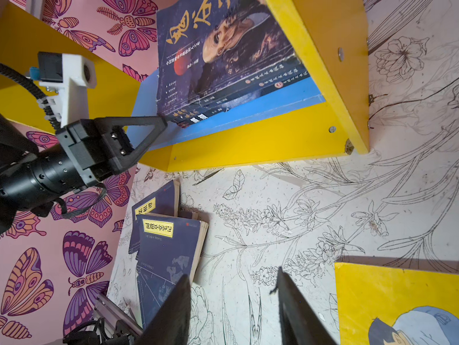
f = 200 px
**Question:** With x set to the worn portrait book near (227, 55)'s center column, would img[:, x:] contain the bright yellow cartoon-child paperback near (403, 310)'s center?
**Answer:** yes

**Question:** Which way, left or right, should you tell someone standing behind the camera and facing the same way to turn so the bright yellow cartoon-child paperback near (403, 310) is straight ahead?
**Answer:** right

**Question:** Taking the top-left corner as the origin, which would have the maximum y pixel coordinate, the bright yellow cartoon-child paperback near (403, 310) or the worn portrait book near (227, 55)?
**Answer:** the bright yellow cartoon-child paperback

